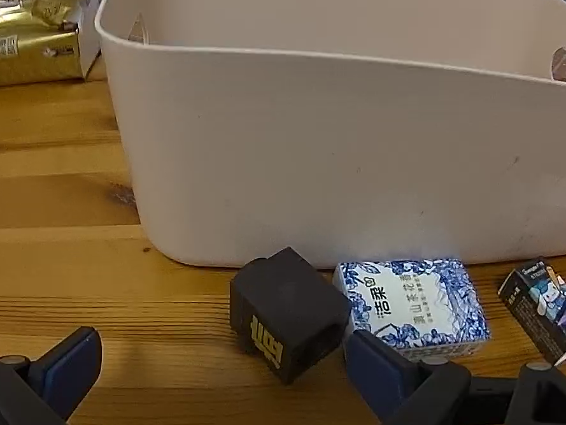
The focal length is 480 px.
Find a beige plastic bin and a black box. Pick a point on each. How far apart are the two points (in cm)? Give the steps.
Beige plastic bin: at (353, 137), depth ≈ 15.8 cm
Black box: at (289, 316), depth ≈ 17.5 cm
Offset across the image ≈ 6.7 cm
Depth offset = 17.5 − 15.8 = 1.7 cm
Straight-line distance = √(offset across the image² + depth offset²) = √(6.7² + 1.7²) = 6.9 cm
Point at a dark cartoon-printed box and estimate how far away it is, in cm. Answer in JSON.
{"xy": [544, 309], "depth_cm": 18.3}
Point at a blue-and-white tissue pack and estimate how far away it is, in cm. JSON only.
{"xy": [416, 306], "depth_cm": 18.6}
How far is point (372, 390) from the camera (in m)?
0.12
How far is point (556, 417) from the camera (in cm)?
7.4
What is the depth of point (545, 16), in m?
0.27
